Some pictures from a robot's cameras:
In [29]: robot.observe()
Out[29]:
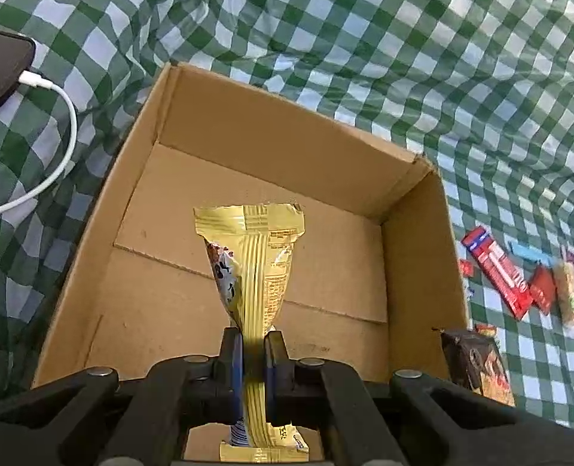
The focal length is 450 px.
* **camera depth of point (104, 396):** 8 centimetres
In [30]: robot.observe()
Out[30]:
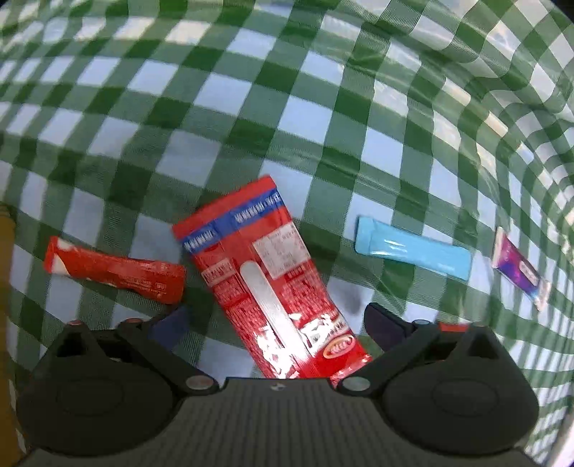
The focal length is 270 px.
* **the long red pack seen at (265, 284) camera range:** 15 centimetres
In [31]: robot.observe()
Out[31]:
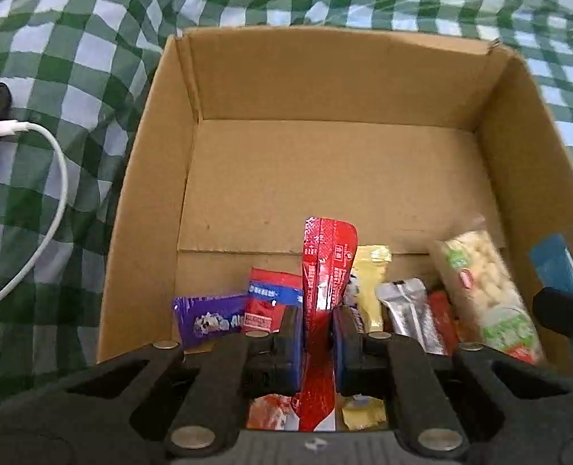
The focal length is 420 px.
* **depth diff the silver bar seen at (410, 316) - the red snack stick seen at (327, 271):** 10 centimetres
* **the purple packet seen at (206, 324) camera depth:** 27 centimetres
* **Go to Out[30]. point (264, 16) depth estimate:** 17 centimetres
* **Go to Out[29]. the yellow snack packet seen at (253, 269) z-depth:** 15 centimetres
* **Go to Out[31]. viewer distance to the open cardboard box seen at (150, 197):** 26 centimetres
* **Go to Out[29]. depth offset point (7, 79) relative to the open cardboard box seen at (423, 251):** -18 centimetres
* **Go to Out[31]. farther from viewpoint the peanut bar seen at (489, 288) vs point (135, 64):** Point (135, 64)
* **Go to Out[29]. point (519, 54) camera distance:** 61 centimetres
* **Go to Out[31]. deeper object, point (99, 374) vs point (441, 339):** Point (441, 339)
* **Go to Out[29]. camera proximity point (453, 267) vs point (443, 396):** Point (443, 396)
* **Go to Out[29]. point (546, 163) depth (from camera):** 71 centimetres
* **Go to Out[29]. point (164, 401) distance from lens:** 8 centimetres
